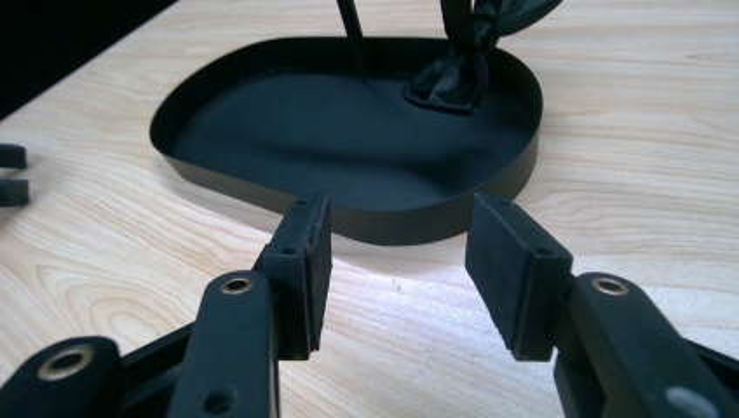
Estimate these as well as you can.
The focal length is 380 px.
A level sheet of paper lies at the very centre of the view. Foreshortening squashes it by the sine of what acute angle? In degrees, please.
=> 47 degrees
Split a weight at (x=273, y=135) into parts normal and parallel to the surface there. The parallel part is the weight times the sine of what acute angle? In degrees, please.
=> 1 degree
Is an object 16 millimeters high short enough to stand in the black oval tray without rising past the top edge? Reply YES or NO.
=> YES
